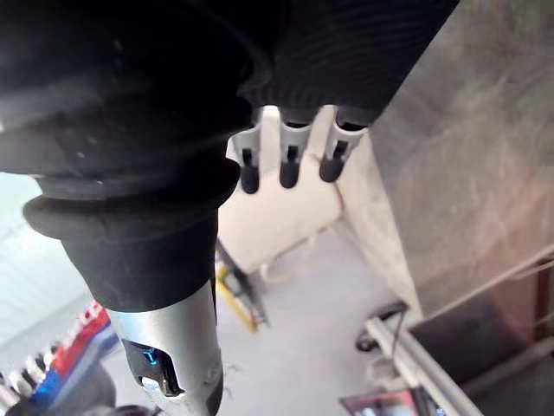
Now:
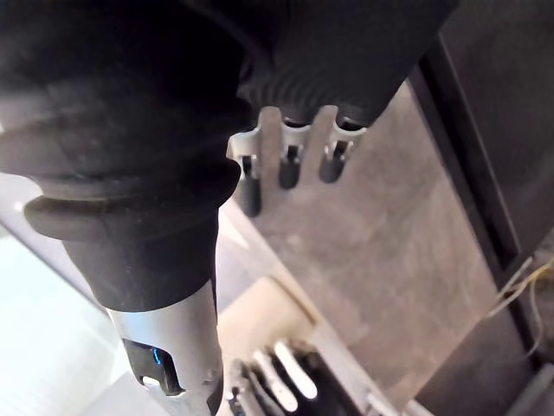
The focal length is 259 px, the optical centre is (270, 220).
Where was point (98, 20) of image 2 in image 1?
on the gripper
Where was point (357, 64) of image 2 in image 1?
on the gripper
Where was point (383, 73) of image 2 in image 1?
on the gripper
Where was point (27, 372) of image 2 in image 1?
hidden
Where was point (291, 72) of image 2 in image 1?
on the gripper
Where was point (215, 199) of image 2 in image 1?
on the gripper
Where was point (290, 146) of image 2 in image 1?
on the gripper
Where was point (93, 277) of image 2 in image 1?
on the gripper
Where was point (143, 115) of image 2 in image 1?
on the gripper
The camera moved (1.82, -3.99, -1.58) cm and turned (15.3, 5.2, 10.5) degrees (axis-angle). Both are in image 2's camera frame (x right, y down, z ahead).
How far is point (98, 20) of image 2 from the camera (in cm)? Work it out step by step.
Match in image 1: it moves with the camera, so can't triangulate
Estimated depth ~ 3.5 cm
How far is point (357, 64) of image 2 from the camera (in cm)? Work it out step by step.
Match in image 1: it moves with the camera, so can't triangulate
Estimated depth ~ 6.7 cm
